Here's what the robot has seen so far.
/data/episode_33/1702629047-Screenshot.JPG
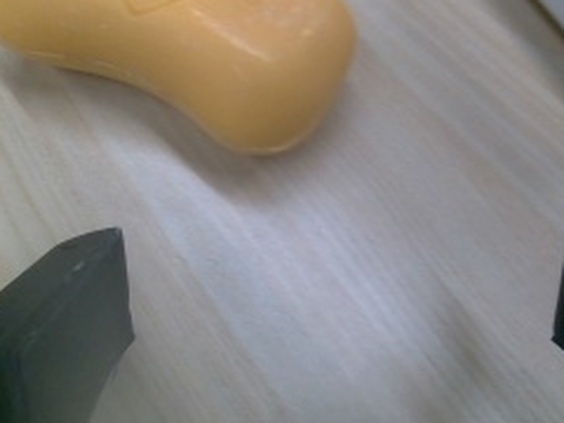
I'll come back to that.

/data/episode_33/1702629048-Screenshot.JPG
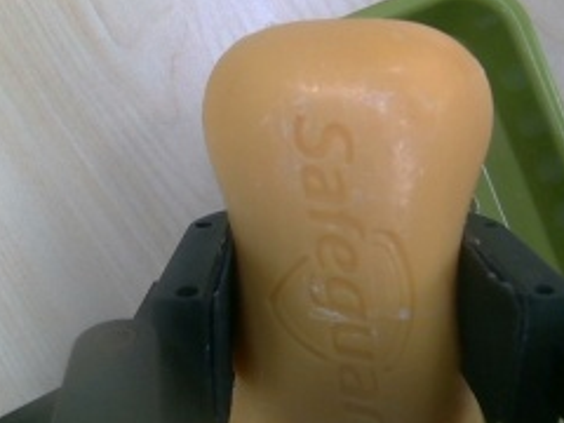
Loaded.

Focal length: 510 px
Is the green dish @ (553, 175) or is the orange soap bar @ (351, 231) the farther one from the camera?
the green dish
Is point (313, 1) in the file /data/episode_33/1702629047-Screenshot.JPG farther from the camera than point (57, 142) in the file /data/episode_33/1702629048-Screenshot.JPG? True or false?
false
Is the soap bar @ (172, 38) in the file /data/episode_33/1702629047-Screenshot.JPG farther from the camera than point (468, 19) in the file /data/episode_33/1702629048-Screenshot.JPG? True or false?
false
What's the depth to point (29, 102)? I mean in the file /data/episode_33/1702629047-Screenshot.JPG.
5.6 inches
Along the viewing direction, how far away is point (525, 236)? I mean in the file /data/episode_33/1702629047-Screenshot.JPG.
5.3 inches
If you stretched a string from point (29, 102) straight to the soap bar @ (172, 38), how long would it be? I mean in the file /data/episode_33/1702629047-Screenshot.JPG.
2.0 inches
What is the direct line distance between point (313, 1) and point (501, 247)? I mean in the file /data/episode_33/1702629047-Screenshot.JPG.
3.1 inches
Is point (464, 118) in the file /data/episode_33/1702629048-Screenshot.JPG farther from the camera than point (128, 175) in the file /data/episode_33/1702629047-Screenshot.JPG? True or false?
false
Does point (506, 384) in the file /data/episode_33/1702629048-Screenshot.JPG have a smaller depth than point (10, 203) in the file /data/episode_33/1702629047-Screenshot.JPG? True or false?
true
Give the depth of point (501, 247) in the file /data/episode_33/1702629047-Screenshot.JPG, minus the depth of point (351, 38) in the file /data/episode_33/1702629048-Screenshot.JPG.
2.2 inches
